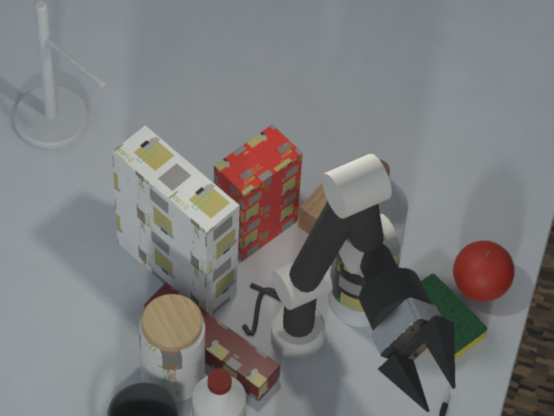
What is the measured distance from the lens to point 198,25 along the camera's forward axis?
10.020 ft

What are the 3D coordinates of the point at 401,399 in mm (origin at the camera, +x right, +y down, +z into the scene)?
(162, 251, 2732)

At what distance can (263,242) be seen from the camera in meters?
2.843

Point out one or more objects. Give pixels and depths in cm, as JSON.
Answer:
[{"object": "bottle", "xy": [219, 395], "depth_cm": 256.8}, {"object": "jar", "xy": [172, 345], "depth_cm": 259.5}]

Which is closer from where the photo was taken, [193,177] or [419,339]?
[419,339]

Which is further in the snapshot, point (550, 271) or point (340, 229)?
point (550, 271)

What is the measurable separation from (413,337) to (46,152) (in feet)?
2.472

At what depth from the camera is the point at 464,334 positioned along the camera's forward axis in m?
2.760

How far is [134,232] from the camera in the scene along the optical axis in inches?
109.35

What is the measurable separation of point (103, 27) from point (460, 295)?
2.190ft

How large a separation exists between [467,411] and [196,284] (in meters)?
0.390

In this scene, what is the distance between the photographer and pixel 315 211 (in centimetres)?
282.7

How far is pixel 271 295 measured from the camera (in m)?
2.805

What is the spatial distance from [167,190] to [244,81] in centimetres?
41.4

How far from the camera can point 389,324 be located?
7.853 feet

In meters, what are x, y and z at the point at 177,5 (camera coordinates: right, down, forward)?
(-0.147, -0.297, 3.073)

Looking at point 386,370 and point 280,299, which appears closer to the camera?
point 386,370

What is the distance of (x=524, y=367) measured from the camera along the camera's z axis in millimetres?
3751
